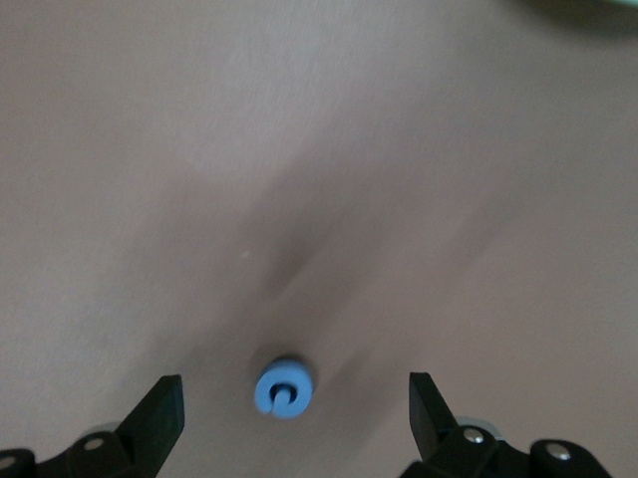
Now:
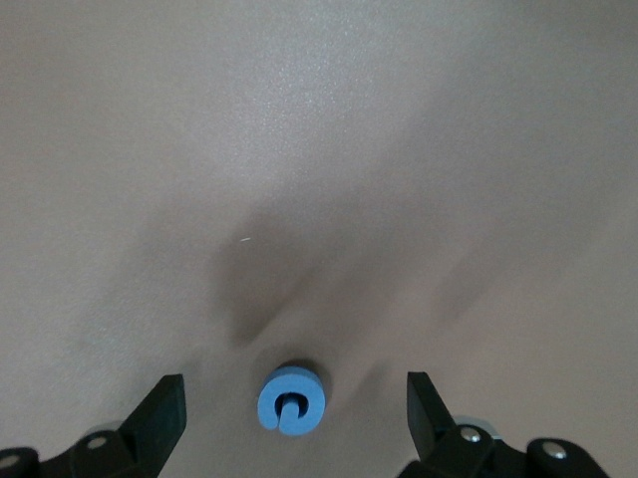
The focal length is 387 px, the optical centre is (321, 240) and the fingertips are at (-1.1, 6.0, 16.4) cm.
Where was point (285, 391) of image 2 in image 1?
[278, 382]
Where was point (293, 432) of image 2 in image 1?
[284, 416]
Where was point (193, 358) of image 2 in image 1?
[192, 344]
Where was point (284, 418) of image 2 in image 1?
[277, 404]
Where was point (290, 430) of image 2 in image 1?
[282, 414]
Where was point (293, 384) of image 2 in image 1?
[285, 376]
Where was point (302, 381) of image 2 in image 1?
[293, 373]
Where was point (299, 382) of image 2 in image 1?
[290, 374]
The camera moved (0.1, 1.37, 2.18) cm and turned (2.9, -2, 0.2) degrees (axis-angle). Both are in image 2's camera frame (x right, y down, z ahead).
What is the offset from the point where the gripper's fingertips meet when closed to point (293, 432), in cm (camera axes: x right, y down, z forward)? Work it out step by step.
In image 1: (284, 416)
Lens distortion: small
Without the rotation = (284, 416) rotated by (-2.9, 2, -0.2) degrees = (298, 440)
Shift in y = 440 - 432 = 8 px, too small to triangulate
Depth ≈ 18.0 cm
Right of the camera = (x - centre x) * depth / focal length = (293 - 321) * 18.0 / 387 = -1.3 cm
Down from the camera = (y - centre y) * depth / focal length = (432 - 240) * 18.0 / 387 = 8.9 cm
From the fingertips = (right, down, depth) - fingertips = (-1.3, 8.9, 18.0) - (-1.1, 6.0, 16.4) = (-0.2, 2.9, 1.6) cm
Would closing now pinch that exact spot? no
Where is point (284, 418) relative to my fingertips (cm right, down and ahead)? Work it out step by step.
In image 1: (277, 404)
Lens distortion: small
Without the rotation = (277, 404) rotated by (-2.9, 2, -0.2) degrees = (290, 427)
Shift in y = 427 - 418 = 9 px, too small to triangulate
Depth ≈ 17.7 cm
Right of the camera = (x - centre x) * depth / focal length = (284 - 321) * 17.7 / 387 = -1.7 cm
Down from the camera = (y - centre y) * depth / focal length = (418 - 240) * 17.7 / 387 = 8.1 cm
From the fingertips = (right, down, depth) - fingertips = (-1.7, 8.1, 17.7) - (-1.1, 6.0, 16.4) = (-0.6, 2.1, 1.3) cm
Would closing now pinch that exact spot? no
